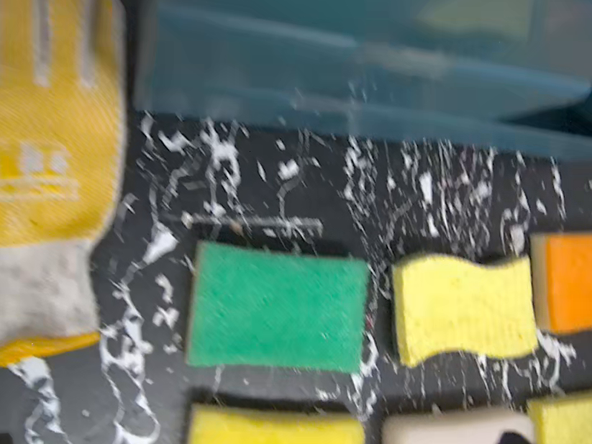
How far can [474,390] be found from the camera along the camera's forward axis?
390mm

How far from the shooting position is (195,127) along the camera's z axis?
307mm

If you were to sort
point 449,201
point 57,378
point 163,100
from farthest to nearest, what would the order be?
point 449,201 > point 57,378 > point 163,100

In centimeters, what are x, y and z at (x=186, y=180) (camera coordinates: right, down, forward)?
(-7.2, -2.6, 30.6)

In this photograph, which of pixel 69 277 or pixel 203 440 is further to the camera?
pixel 203 440

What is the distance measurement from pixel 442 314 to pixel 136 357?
210mm

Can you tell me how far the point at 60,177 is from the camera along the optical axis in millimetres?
266

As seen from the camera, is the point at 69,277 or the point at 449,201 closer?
the point at 69,277

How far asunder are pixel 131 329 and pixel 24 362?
0.062 metres

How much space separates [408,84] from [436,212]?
6.77 inches

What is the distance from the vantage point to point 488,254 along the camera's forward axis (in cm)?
39.6

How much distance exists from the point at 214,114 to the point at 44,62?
0.339 ft

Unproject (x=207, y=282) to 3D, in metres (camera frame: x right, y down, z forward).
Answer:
(-0.055, 0.033, 0.291)

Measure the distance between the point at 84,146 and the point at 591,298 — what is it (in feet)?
1.290

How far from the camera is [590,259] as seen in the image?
16.01 inches

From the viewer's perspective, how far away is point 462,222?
1.271ft

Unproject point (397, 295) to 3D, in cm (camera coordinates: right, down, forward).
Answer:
(6.9, 4.7, 34.9)

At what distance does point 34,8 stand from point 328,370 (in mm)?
280

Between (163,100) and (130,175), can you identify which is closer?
(163,100)

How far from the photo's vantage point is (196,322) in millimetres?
290

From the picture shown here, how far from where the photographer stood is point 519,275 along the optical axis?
14.82 inches

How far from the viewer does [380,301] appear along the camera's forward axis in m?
0.360

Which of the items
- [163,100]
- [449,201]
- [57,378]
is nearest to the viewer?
[163,100]
